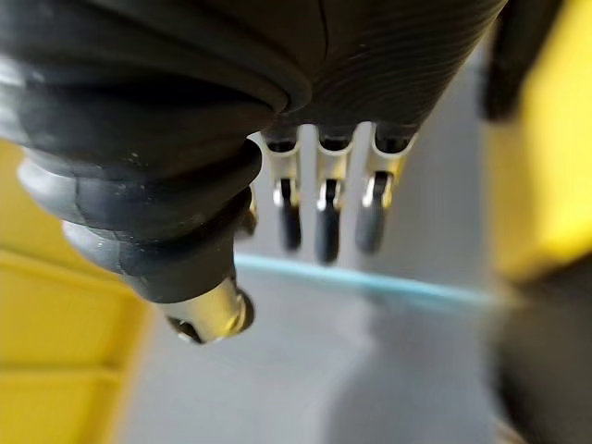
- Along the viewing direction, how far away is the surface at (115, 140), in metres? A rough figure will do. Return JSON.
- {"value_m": 0.04}
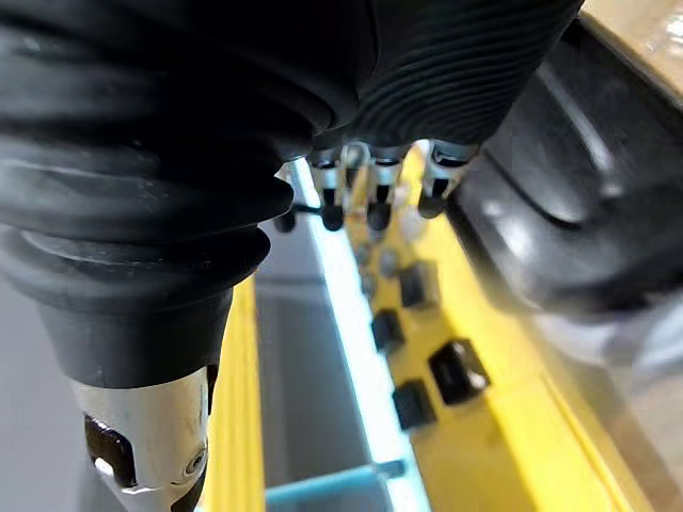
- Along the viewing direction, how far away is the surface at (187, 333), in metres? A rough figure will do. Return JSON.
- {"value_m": 0.07}
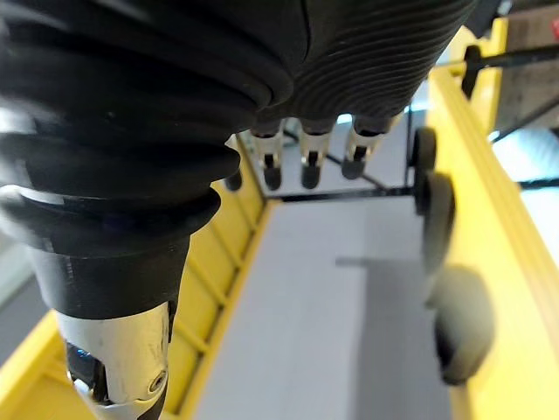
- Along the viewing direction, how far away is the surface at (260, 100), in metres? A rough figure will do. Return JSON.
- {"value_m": 0.07}
